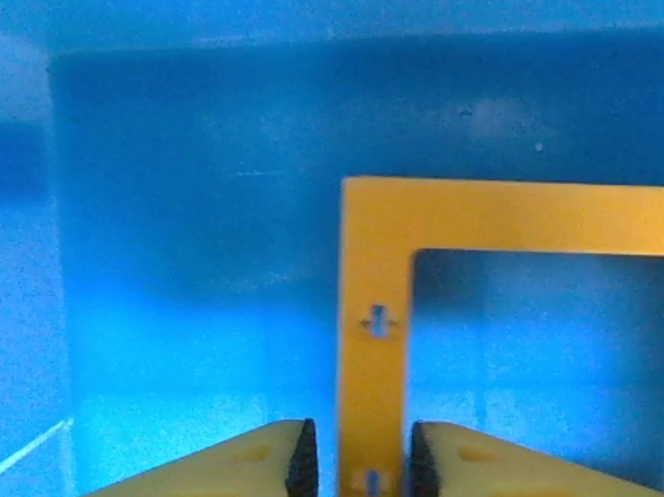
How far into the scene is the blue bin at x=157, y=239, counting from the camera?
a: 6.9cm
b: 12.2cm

b

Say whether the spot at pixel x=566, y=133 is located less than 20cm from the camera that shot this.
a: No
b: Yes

b

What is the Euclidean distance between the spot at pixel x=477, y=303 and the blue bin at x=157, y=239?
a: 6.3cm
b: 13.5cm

a

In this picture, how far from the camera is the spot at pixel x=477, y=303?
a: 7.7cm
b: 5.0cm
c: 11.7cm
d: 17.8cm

c

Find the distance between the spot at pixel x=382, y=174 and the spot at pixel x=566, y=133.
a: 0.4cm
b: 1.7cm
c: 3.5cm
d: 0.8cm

c

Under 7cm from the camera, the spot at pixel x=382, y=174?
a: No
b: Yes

a

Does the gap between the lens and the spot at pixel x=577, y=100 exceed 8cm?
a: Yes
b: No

a

